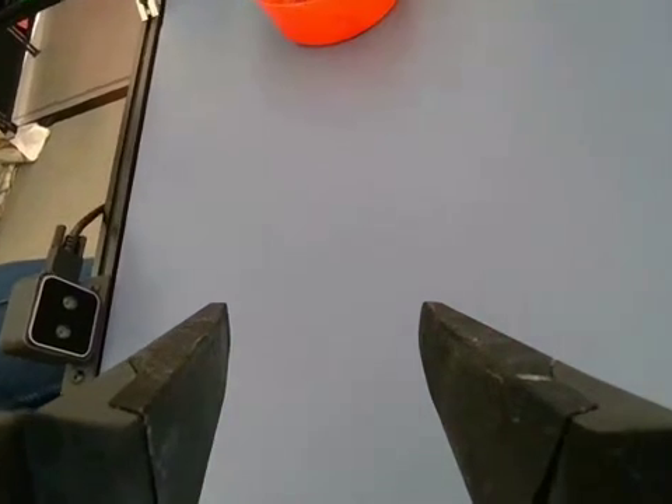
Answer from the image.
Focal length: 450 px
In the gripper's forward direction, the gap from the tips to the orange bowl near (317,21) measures twenty-four centimetres.
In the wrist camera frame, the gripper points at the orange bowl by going up.
